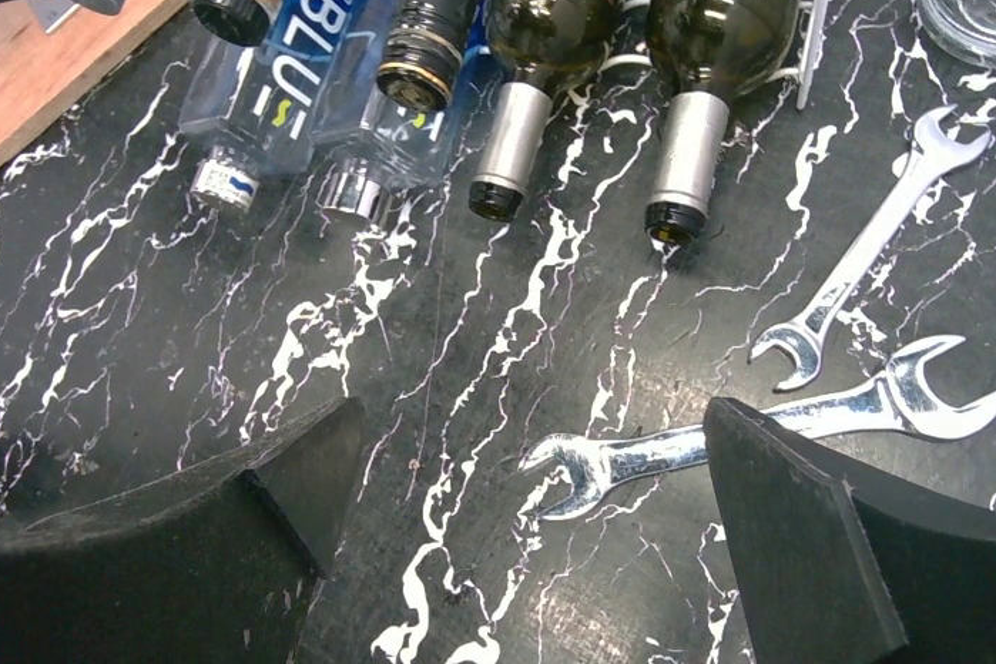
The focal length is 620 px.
Q: With pixel rows counted downward from the top edge, which has the larger row number, the wrench at (x=941, y=154) or the bottle at (x=723, y=22)?
A: the wrench
Q: Which side of the ribbed black cap at (x=496, y=200) needs a block so the bottle at (x=723, y=22) can't slide sideways into it, right or left, from the camera's view?
A: right
Q: Coming at the wrench at (x=941, y=154) from the side opposite the gripper: is that from the left or right in the image?
A: right
Q: From the camera's view, is the claim 'the wrench at (x=941, y=154) is not right of the ribbed black cap at (x=496, y=200)' mistaken?
A: yes
